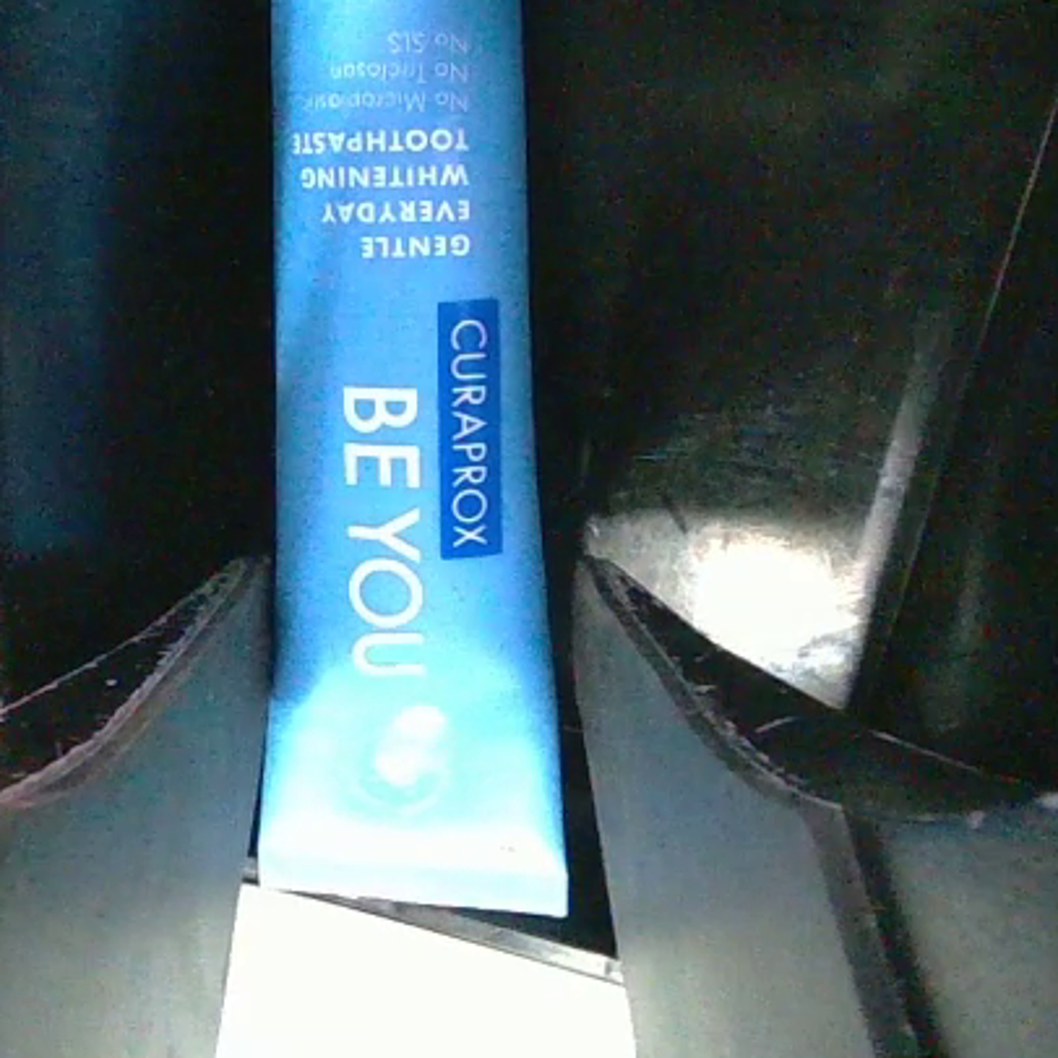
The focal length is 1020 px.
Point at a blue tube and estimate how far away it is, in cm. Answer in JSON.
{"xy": [413, 770], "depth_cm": 12.5}
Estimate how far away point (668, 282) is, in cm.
14.2
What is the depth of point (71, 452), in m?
0.109
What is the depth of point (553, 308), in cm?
14.8
